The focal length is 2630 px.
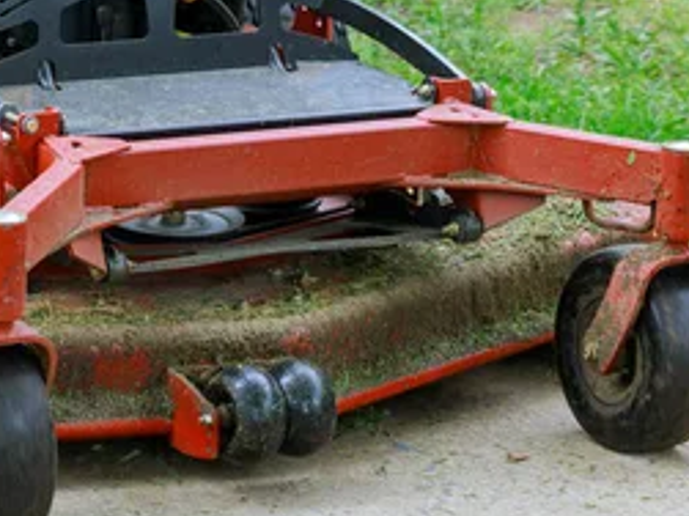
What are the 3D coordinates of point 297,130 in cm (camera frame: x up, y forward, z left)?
(22, 446, 8)

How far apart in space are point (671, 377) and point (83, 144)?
3.52 feet

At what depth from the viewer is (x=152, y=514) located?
4.26 m

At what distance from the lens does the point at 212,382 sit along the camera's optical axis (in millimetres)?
4335

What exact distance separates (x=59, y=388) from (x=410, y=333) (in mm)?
701

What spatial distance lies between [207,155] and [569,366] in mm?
797

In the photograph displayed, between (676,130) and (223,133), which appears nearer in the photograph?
(223,133)

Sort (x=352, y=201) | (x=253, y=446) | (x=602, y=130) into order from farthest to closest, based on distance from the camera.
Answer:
1. (x=602, y=130)
2. (x=352, y=201)
3. (x=253, y=446)

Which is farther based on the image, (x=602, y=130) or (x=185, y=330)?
(x=602, y=130)

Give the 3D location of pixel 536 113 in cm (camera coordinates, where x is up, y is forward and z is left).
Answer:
(35, 643, -47)

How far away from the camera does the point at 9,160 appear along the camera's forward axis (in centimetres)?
431

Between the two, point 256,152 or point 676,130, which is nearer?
point 256,152

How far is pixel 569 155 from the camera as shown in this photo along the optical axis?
4.54m

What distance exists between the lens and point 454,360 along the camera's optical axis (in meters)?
4.76

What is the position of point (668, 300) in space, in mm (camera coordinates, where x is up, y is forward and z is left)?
(-72, 4479, -552)

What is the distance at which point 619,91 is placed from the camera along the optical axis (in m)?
6.76

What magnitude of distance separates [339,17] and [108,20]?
617 millimetres

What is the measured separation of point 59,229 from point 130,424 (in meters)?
0.42

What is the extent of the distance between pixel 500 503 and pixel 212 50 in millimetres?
1077

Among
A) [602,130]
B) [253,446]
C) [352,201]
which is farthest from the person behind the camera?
[602,130]

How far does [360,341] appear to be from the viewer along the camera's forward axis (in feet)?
15.1

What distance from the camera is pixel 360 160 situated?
4.49m

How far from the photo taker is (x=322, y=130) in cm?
446
